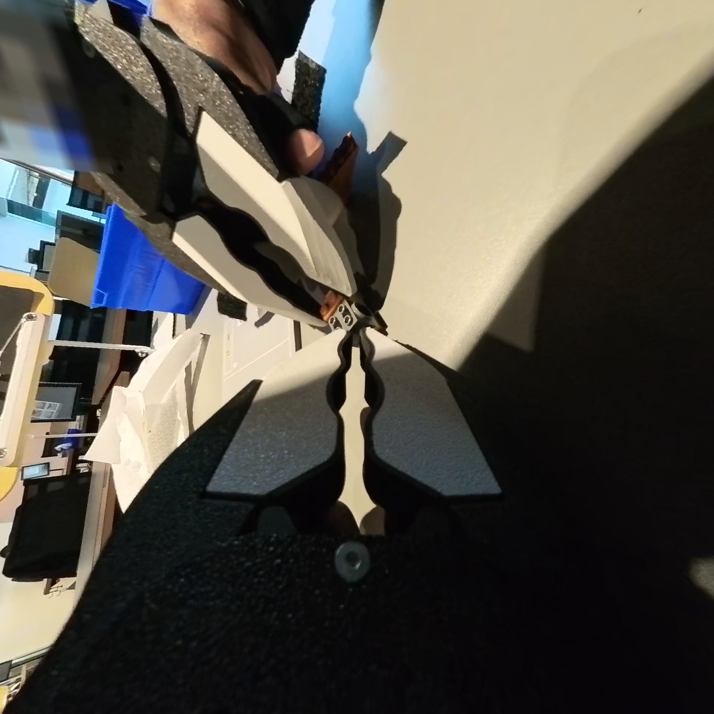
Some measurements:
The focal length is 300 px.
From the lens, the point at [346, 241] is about 18.4 cm away.
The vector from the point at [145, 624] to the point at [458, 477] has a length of 5.9 cm.
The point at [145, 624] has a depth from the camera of 4.2 cm.
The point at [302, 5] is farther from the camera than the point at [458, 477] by 10.8 cm.
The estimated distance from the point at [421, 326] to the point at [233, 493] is 10.2 cm.
